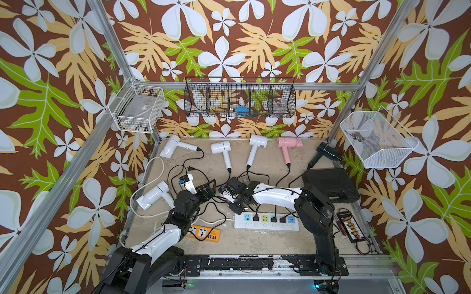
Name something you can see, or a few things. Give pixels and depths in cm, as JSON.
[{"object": "pink hair dryer", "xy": [284, 142], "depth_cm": 113.6}, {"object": "black plastic tool case", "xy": [340, 188], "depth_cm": 91.9}, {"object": "white hair dryer", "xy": [173, 141], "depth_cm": 114.2}, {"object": "black hair dryer", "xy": [325, 149], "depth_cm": 110.9}, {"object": "black mounting rail", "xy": [307, 266], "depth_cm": 75.6}, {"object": "white wire basket", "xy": [138, 109], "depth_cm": 86.5}]
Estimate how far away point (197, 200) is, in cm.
74.8
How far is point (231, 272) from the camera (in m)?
0.748
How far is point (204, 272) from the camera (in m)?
0.749
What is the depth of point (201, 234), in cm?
81.3
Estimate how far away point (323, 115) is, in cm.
113.0
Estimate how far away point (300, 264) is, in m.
0.758
